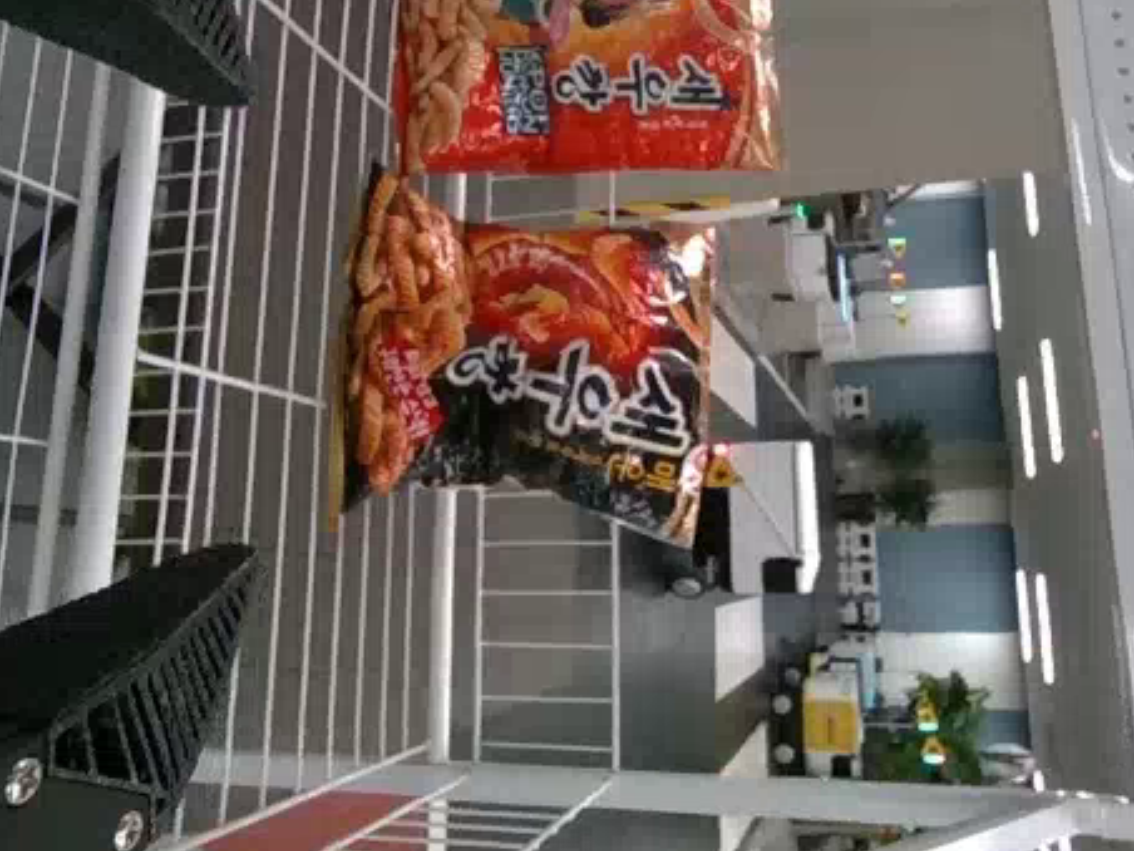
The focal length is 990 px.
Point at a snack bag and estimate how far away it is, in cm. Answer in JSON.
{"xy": [565, 48], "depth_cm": 53.0}
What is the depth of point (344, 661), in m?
0.457
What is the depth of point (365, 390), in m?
0.460
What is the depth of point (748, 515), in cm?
455.1
